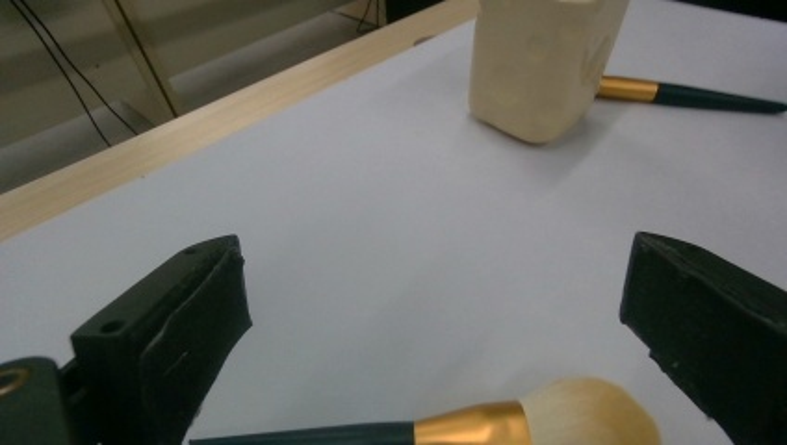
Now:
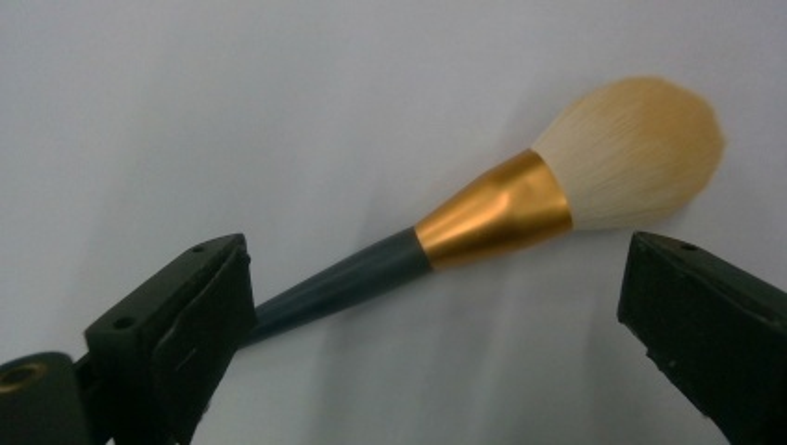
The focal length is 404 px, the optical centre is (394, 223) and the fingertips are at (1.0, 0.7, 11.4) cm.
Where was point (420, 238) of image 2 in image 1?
[415, 432]
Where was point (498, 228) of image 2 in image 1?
out of view
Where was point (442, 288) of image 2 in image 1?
out of view
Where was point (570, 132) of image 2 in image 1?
[547, 399]
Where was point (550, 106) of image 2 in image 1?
[544, 379]
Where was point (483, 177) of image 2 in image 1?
[478, 406]
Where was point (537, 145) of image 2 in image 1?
[523, 399]
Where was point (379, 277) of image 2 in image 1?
out of view
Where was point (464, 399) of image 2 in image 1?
out of view
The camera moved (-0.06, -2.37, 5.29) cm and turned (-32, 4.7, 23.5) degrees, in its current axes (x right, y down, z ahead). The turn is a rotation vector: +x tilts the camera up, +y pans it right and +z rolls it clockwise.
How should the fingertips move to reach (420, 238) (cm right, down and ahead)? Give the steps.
In image 1: (415, 432)
Lens distortion: small
With the camera's turn undone = (415, 432) rotated by (32, -4.7, -23.5) degrees = (411, 179)
Disparity in y = 179 − 238 = -59 px
Pixels from centre = 179 − 223 = -44 px
Depth = (focal length × move down − pixels from centre × move ahead) / disparity = (404 × (-2.37) − (-44) × 5.29) / (-59) = (-957.48 − (-232.76)) / (-59) = -724.72 / (-59) = 12.3 cm
Right of the camera = (x − centre x) × depth / focal length = (420 − 394) × 12.3 / 404 = 0.8 cm
Down from the camera = (y − centre y) × depth / focal length = (238 − 223) × 12.3 / 404 = 0.5 cm
Offset = (right, down, depth) − fingertips = (0.8, 0.5, 12.3) − (1.0, 0.7, 11.4) = (-0.2, -0.2, 0.9) cm
Would the fingertips close on that exact spot? maybe
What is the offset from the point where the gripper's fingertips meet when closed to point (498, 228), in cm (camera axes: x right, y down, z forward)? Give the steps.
In image 1: out of view, so can't triangulate
Depth ≈ 12.4 cm
Right of the camera = (x − centre x) × depth / focal length = (498 − 394) × 12.4 / 404 = 3.2 cm
Down from the camera = (y − centre y) × depth / focal length = (228 − 223) × 12.4 / 404 = 0.2 cm
Offset = (right, down, depth) − fingertips = (3.2, 0.2, 12.4) − (1.0, 0.7, 11.4) = (2.2, -0.5, 1.0) cm
Would the fingertips close on that exact spot? maybe
